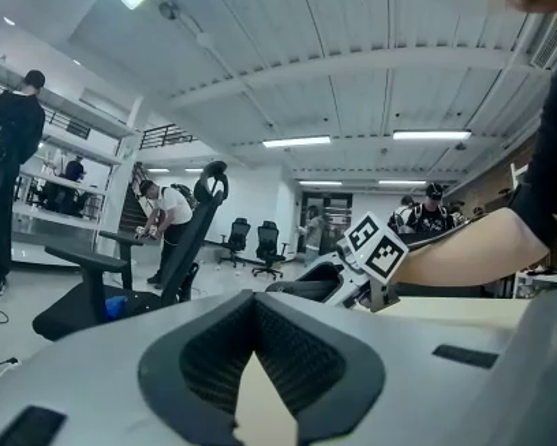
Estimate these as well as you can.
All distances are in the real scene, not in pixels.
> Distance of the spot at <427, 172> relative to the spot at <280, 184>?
3.79m
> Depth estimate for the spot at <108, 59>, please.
1.68m
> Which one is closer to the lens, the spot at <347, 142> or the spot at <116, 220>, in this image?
the spot at <116, 220>
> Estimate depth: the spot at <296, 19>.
1.42m
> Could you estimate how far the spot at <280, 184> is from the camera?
4.89m
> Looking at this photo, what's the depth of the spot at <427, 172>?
4.66m
